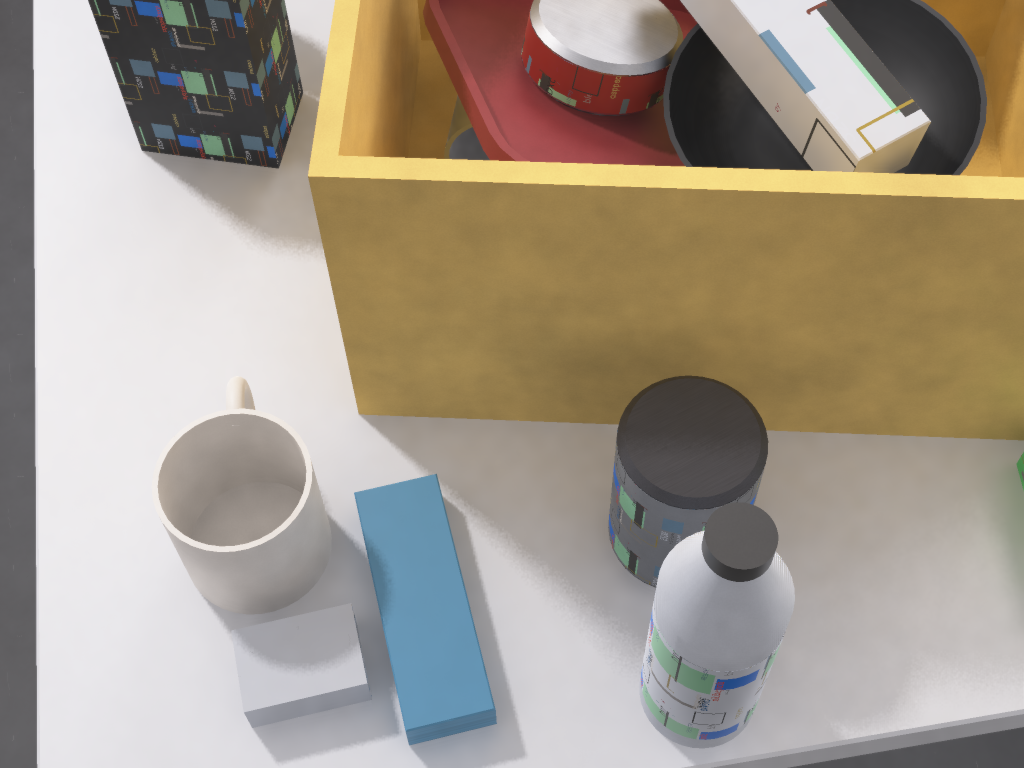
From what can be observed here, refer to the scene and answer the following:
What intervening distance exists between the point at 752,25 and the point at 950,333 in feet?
0.606

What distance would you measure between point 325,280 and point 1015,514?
1.389ft

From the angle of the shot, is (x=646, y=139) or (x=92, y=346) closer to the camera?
(x=646, y=139)

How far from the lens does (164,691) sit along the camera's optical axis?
0.778 meters

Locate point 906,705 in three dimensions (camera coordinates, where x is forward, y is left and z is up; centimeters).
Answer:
(76.8, -20.4, -16.6)

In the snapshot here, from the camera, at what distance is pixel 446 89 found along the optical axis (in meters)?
0.980

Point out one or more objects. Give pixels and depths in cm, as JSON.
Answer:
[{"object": "bottle", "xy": [715, 628], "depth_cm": 63.4}, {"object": "block", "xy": [300, 665], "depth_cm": 75.7}]

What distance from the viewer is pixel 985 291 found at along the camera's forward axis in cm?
72.0

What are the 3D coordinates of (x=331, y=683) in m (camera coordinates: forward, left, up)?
(0.752, 0.091, -0.151)

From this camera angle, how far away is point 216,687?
779 millimetres

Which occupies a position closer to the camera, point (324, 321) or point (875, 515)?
point (875, 515)

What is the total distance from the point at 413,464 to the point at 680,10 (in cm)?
32.9

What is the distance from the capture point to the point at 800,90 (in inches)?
28.83

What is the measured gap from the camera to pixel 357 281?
742 millimetres

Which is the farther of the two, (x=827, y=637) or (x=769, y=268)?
(x=827, y=637)

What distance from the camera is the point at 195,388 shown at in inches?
34.29

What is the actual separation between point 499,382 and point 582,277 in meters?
0.113

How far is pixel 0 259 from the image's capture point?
203.6 centimetres
